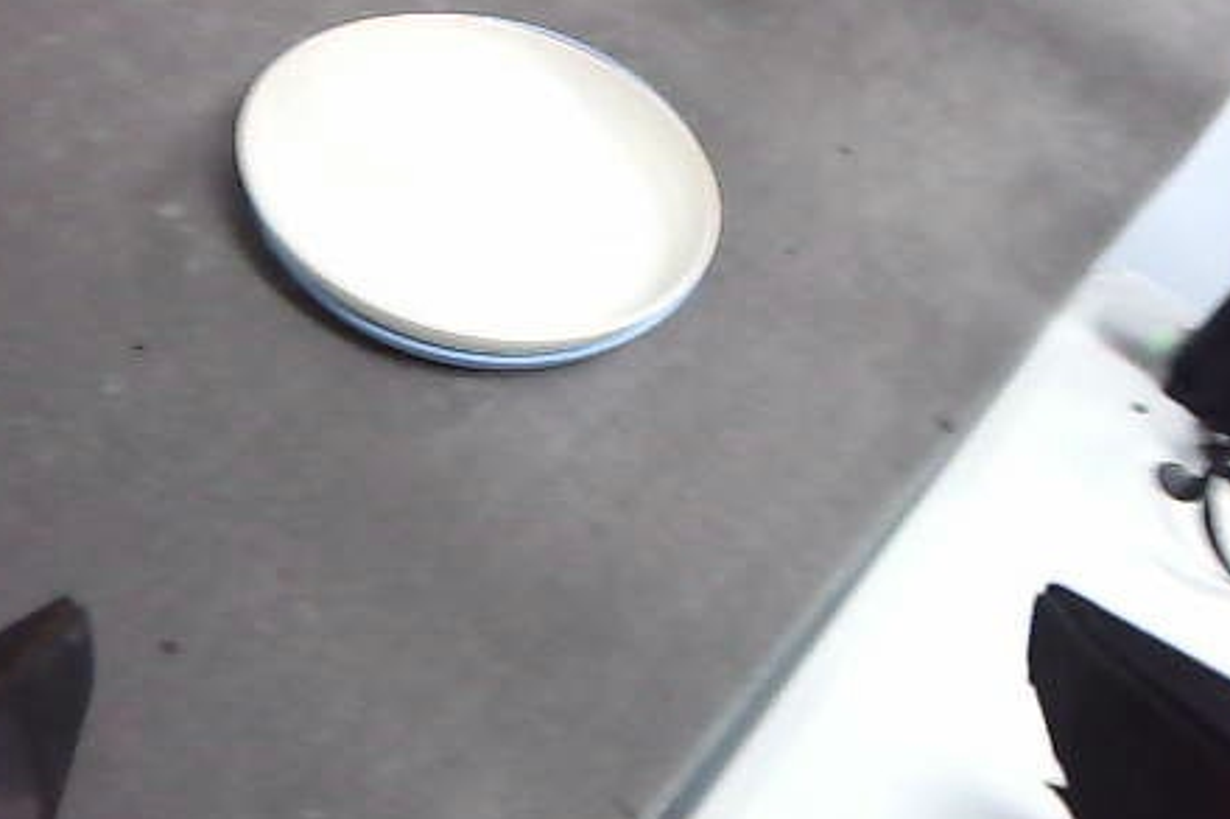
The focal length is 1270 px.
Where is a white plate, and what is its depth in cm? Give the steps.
Pixel: (468, 174)
Endpoints: (244, 184), (717, 184)
Apparent size = 717 - 244 = 473 px
True size ≈ 20.4 cm
Depth = focal length × true size / apparent size = 1270 × 20.4 / 473 = 54.8 cm
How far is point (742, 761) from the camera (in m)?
0.44
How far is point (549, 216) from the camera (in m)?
0.56
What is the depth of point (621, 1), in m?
0.68
